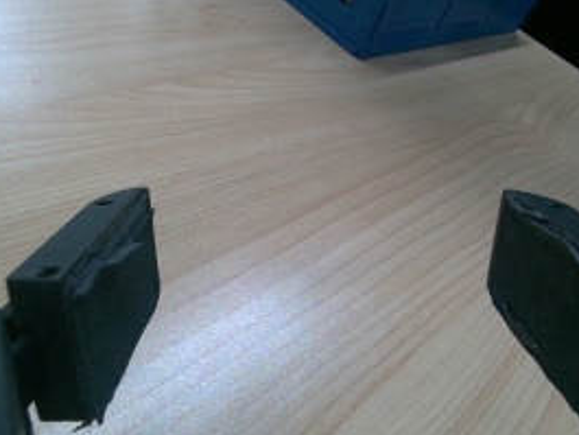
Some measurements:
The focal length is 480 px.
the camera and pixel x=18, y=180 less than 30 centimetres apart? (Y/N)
Y

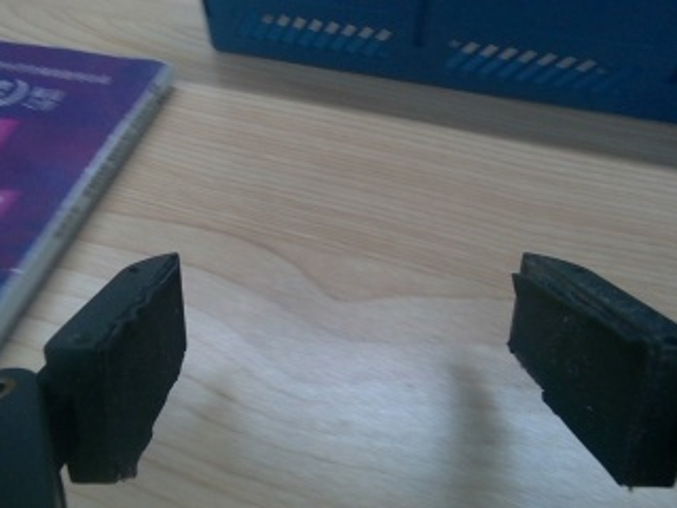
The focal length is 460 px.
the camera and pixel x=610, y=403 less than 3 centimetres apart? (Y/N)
N

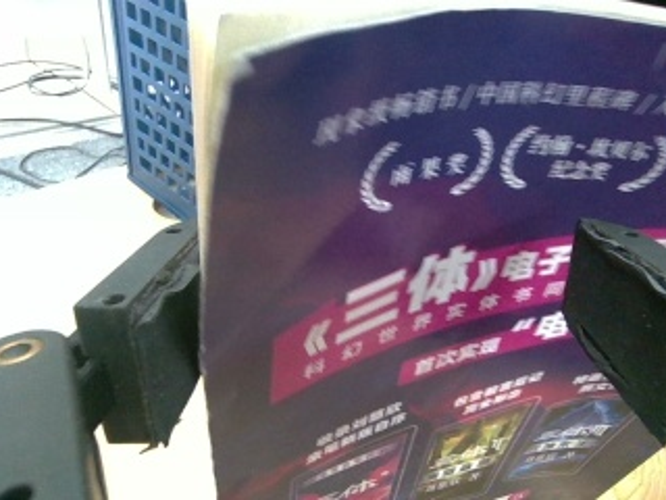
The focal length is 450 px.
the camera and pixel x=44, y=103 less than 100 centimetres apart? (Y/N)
N

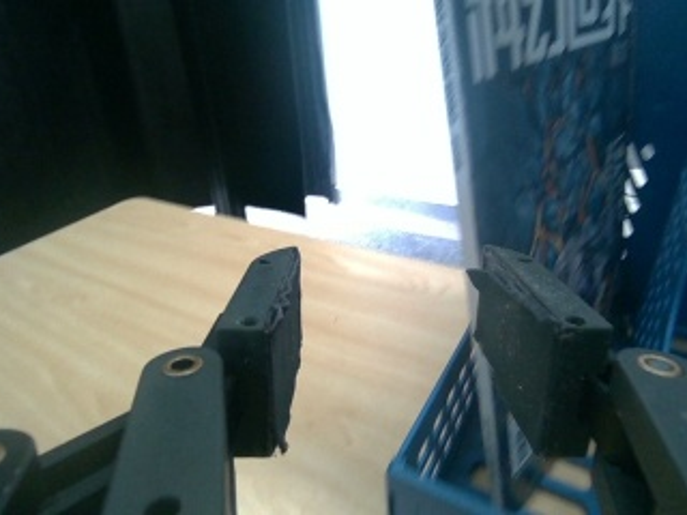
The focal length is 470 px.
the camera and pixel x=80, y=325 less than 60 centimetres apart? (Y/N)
Y

